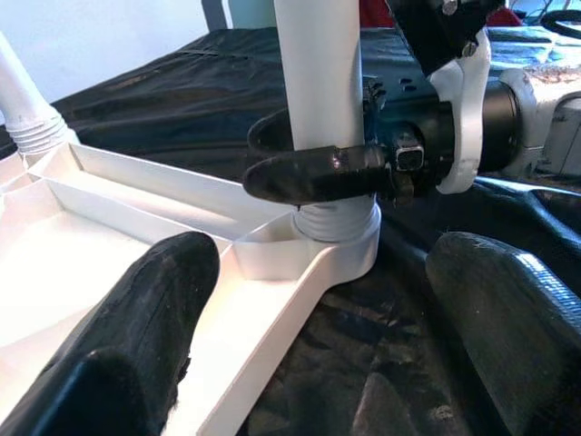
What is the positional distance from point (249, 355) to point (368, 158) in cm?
10.7

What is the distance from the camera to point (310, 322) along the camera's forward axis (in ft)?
0.715

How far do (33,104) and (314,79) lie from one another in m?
0.351

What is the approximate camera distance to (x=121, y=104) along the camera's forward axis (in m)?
0.557

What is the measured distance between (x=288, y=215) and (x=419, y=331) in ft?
0.349

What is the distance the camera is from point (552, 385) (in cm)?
6.1

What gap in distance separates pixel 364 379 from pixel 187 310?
0.455 feet

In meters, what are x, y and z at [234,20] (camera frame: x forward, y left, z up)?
(0.927, 0.154, 0.503)

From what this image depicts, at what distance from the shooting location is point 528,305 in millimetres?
66

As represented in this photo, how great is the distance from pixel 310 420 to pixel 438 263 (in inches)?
4.82

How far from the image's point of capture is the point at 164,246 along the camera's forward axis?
8.2 centimetres

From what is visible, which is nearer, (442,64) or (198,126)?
(442,64)

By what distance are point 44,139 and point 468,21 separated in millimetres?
415

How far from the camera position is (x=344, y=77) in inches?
6.29

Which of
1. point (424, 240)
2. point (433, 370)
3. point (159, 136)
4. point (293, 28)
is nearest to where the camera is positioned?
point (293, 28)

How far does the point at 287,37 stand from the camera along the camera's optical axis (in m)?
0.154

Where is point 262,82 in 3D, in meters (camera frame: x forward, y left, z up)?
(0.555, 0.049, 0.205)

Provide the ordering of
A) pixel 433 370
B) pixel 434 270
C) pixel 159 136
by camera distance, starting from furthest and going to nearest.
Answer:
pixel 159 136 → pixel 433 370 → pixel 434 270

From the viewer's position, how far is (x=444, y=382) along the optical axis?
0.177 m

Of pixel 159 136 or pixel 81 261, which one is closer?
pixel 81 261

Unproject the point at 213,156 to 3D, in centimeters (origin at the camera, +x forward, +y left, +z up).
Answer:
(41.4, 9.2, 6.8)

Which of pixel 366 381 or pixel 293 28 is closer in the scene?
pixel 293 28

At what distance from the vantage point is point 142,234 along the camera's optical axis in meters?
0.294
